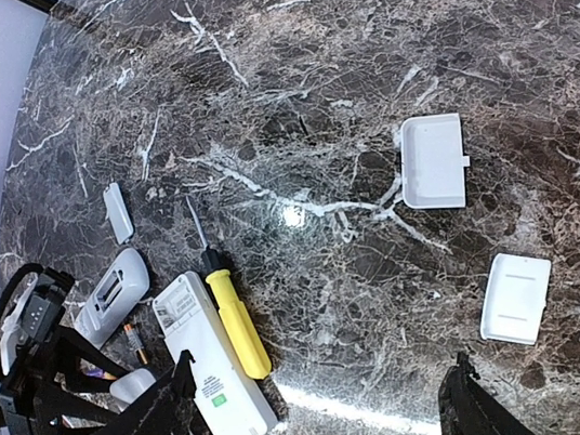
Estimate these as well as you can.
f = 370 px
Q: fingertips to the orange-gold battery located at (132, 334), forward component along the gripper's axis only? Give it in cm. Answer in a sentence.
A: The fingertips would come level with the orange-gold battery located at (132, 334) after a forward move of 15.4 cm.
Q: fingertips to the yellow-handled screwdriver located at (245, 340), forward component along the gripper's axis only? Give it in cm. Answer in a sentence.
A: The fingertips would come level with the yellow-handled screwdriver located at (245, 340) after a forward move of 11.1 cm.
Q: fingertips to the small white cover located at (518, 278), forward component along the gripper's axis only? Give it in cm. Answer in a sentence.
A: The fingertips would come level with the small white cover located at (518, 278) after a forward move of 8.4 cm.
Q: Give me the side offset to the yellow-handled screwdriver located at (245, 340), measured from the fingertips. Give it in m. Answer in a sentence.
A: The sideways correction needed to align the end effector with the yellow-handled screwdriver located at (245, 340) is 0.049 m to the left.
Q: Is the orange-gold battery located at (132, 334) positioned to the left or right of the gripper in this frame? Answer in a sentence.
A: In the photo, the orange-gold battery located at (132, 334) is found to the left of the gripper.
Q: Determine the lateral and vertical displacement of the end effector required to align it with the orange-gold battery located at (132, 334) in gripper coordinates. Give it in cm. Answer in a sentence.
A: To line the gripper up with the orange-gold battery located at (132, 334) in its own frame, it should move 17.0 cm to the left and 15.3 cm down.
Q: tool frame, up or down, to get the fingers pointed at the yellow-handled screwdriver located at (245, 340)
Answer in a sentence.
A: In the end effector's frame, the vertical direction toward the yellow-handled screwdriver located at (245, 340) is down.
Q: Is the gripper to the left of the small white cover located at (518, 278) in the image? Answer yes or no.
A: Yes.
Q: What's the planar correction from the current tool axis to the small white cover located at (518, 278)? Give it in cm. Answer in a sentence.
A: To line the gripper up with the small white cover located at (518, 278) in its own frame, it should move 11.3 cm to the right and 3.1 cm down.
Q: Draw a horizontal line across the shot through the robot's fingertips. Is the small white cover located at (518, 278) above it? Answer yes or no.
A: Yes.
